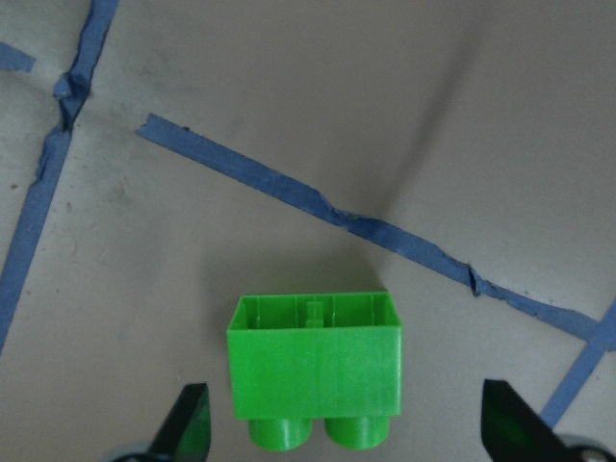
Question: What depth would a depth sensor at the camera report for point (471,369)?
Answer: Approx. 197 millimetres.

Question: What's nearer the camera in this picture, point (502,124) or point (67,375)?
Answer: Point (502,124).

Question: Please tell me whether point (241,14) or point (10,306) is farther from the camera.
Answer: Point (10,306).

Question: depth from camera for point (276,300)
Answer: Approx. 186 millimetres.

